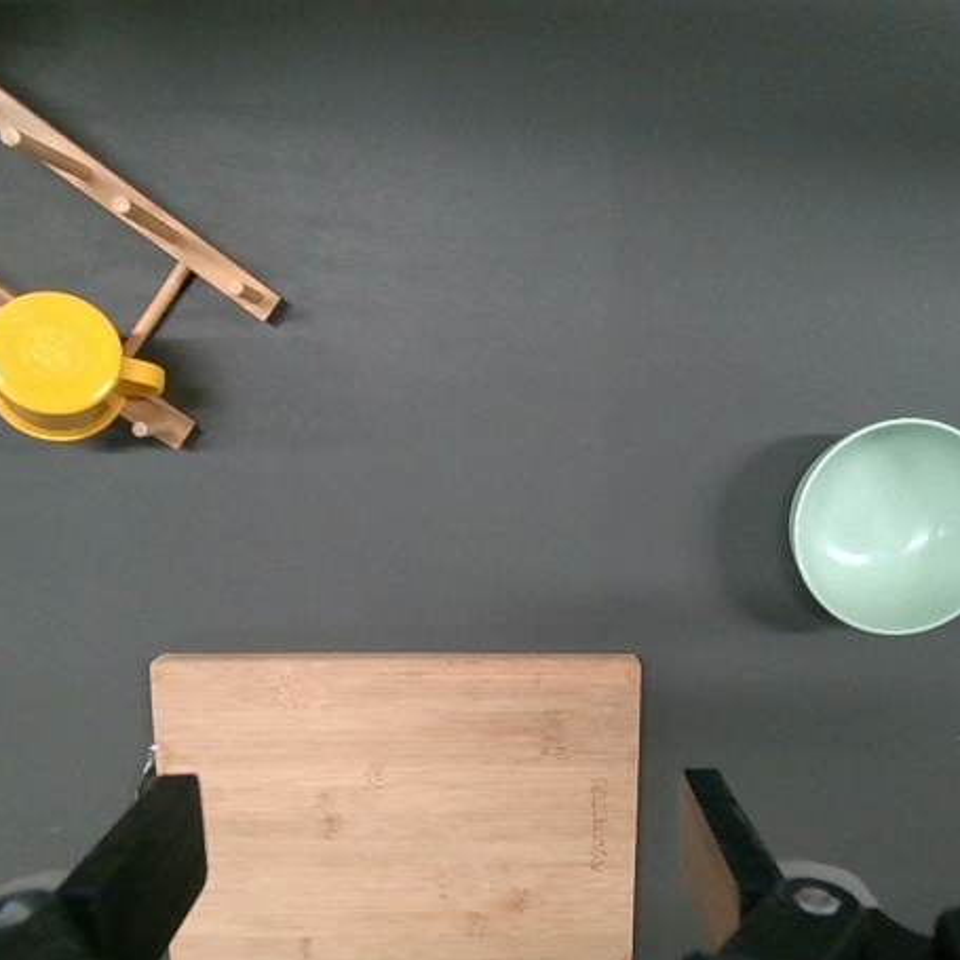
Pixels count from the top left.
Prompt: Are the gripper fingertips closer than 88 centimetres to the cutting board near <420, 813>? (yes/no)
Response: yes

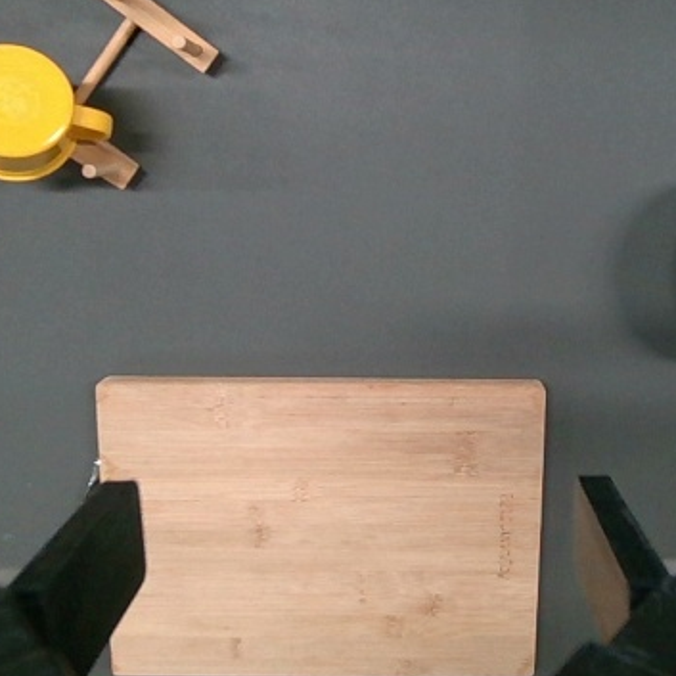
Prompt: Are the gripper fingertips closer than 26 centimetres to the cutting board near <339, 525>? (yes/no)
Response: no

